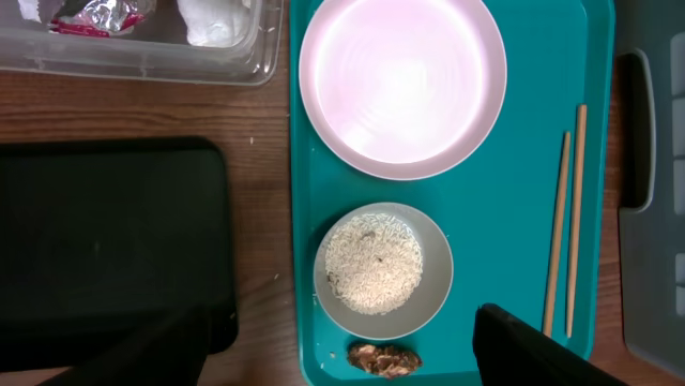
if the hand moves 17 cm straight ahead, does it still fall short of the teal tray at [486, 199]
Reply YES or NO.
YES
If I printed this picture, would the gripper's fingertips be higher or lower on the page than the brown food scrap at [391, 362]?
higher
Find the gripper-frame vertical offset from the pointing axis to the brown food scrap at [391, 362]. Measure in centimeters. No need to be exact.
down by 22 cm
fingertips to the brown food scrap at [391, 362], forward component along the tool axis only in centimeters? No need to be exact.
16 cm
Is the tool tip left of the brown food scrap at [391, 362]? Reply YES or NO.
YES
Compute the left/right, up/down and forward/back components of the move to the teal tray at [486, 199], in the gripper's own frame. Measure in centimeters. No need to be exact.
right by 14 cm / down by 8 cm / forward by 24 cm
